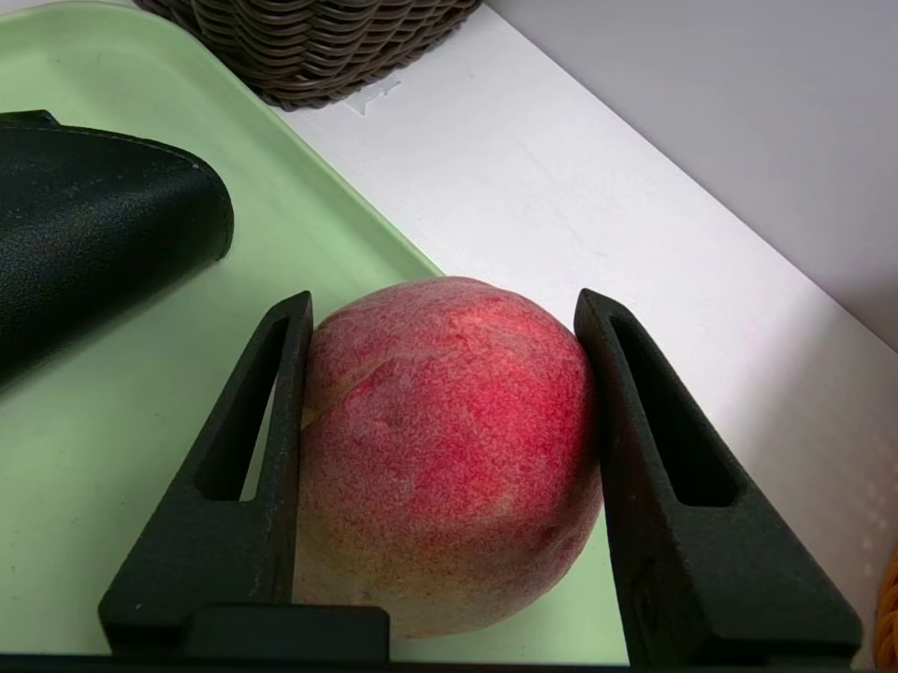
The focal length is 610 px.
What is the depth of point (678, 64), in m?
0.265
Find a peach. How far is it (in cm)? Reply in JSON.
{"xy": [451, 494], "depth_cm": 9.8}
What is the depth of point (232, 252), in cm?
18.2
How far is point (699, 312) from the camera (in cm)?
24.2
